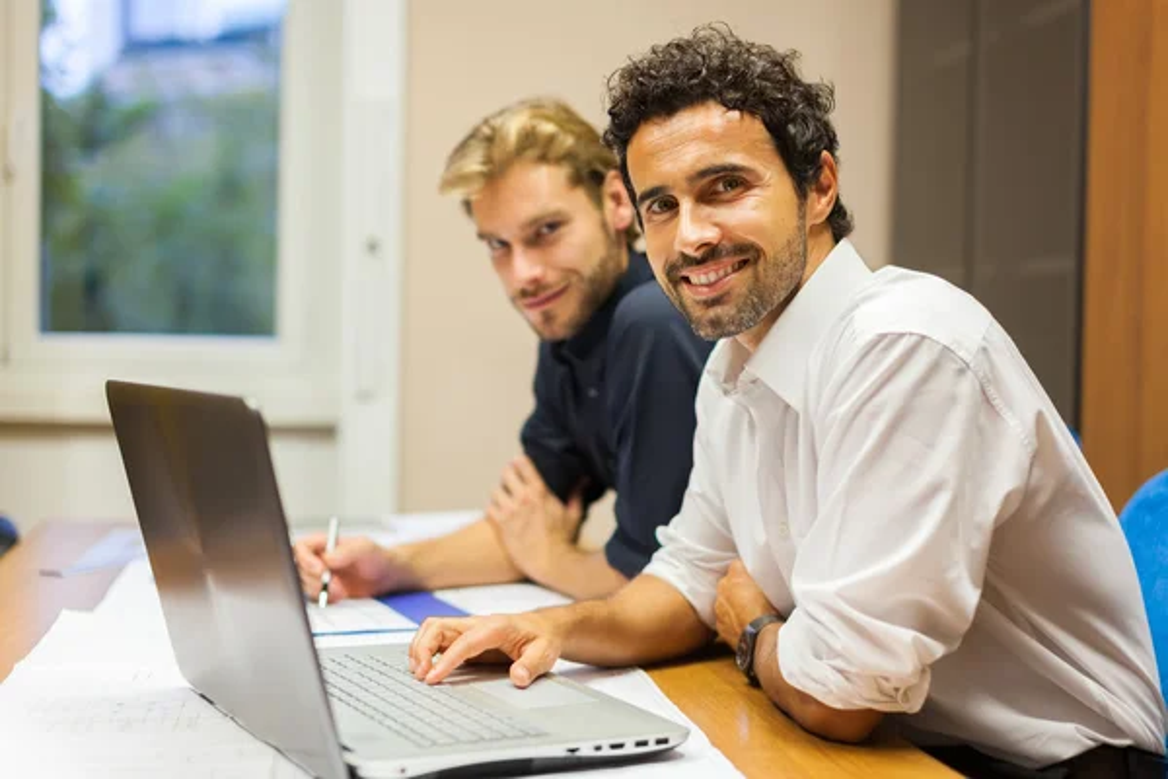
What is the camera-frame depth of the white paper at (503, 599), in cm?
162.4
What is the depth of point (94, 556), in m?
1.891
